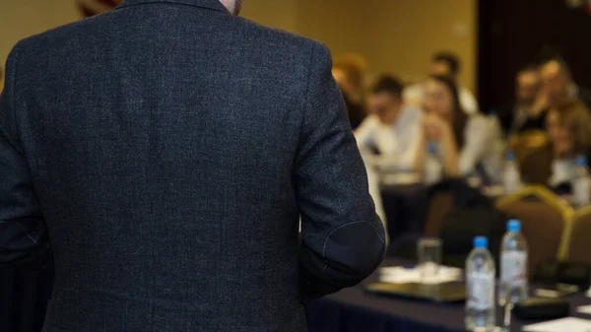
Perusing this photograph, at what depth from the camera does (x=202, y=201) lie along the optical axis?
157 centimetres

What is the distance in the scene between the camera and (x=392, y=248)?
13.6 feet

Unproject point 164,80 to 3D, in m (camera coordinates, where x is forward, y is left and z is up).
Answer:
(1.57, 0.22, 0.14)

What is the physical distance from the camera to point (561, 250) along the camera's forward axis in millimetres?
3908

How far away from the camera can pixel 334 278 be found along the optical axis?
168 centimetres

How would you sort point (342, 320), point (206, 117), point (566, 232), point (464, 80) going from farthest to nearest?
point (464, 80) > point (566, 232) > point (342, 320) > point (206, 117)

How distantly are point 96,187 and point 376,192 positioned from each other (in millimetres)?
2907

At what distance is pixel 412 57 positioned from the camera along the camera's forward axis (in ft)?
42.4

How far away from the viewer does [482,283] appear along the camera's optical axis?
266 cm

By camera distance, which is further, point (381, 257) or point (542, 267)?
point (542, 267)

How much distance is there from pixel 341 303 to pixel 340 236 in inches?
52.7

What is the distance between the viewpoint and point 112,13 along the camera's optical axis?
64.5 inches

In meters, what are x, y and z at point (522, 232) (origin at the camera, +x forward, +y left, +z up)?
(4.11, -0.99, -0.29)

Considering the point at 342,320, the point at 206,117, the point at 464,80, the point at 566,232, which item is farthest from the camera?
the point at 464,80

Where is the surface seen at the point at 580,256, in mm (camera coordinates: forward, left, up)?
(3764, -1134, -360)

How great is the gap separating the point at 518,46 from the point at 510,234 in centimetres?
983

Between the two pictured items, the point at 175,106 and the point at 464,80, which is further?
the point at 464,80

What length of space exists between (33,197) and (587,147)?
205 inches

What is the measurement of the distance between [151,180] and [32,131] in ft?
0.78

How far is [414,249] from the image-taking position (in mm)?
4035

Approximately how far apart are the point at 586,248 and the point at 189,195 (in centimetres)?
259

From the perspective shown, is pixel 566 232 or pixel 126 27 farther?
pixel 566 232

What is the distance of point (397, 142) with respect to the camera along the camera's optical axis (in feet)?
28.3
